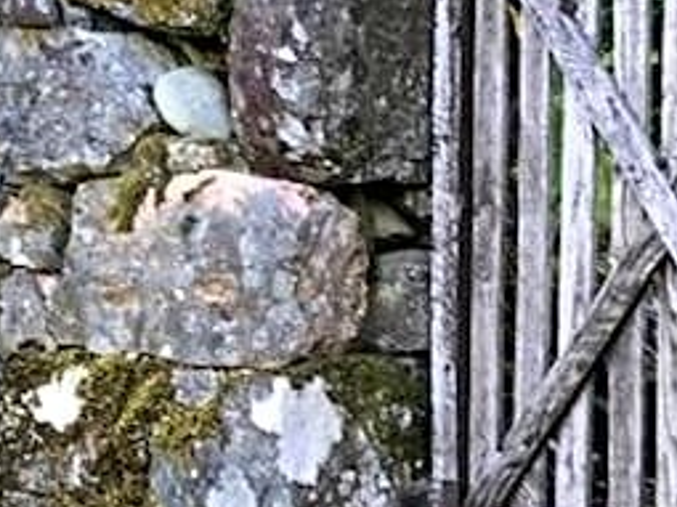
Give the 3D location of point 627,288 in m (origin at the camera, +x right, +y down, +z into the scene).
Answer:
(0.49, 0.06, 3.19)

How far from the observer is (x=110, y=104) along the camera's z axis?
3613 millimetres

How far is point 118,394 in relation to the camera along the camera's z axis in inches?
140

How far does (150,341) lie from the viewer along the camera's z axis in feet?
11.5

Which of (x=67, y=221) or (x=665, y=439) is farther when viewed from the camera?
(x=67, y=221)

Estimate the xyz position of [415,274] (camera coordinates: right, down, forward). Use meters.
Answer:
(0.14, 0.04, 3.50)

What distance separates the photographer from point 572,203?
330 centimetres

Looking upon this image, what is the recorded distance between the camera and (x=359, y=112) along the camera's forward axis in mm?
3384

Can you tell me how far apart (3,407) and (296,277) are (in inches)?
31.2

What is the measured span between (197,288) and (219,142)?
30 cm

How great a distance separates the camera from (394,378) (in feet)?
11.4

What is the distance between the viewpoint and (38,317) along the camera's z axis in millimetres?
3757

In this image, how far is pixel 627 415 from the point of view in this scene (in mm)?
3219

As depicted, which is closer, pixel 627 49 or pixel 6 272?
pixel 627 49

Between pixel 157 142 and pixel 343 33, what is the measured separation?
1.44 feet

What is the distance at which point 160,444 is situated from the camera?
11.3ft

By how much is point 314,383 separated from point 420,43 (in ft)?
2.15

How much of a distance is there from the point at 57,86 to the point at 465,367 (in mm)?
985

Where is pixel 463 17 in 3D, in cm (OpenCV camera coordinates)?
(23, -43, 345)

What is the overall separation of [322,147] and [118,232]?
0.46 metres
